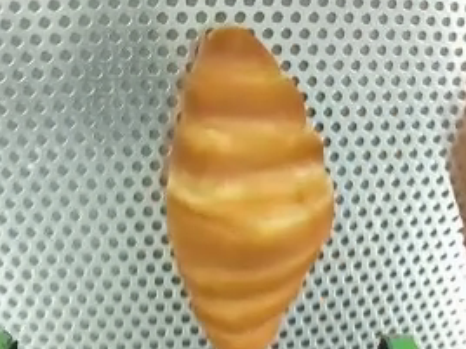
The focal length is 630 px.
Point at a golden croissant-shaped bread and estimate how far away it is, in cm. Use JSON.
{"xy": [251, 191], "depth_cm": 23.3}
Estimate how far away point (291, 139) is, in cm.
23.7
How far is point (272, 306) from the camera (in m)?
0.258
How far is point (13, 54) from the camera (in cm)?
24.8
